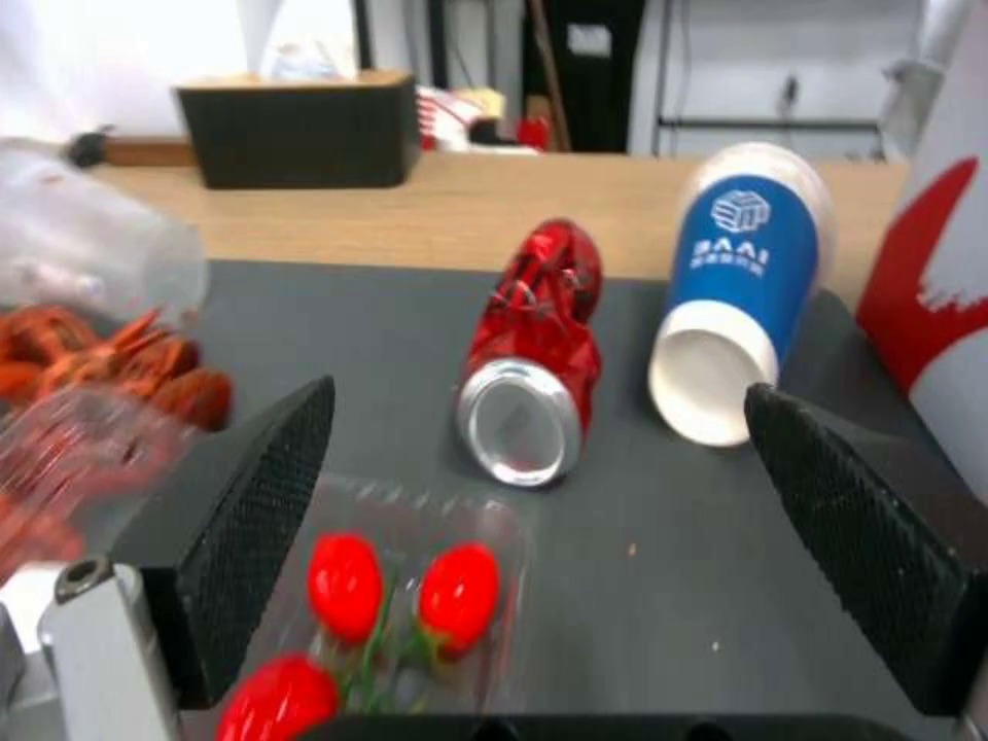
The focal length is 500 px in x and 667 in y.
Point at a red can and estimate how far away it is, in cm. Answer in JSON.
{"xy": [533, 363], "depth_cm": 21.6}
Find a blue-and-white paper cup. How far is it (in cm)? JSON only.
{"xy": [756, 235], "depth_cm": 25.3}
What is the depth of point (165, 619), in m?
0.068
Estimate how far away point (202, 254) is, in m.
0.358
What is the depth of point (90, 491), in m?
0.203
